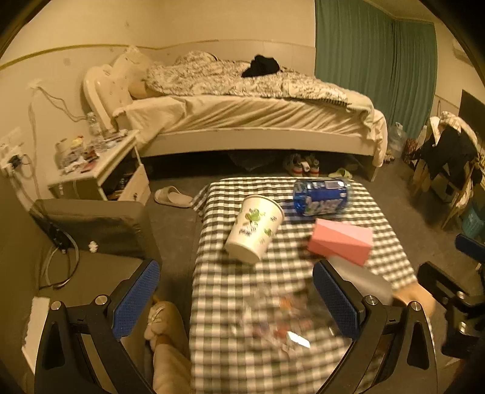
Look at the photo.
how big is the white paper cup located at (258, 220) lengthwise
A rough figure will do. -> Roughly 10 cm at its longest.
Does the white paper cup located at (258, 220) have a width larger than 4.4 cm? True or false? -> true
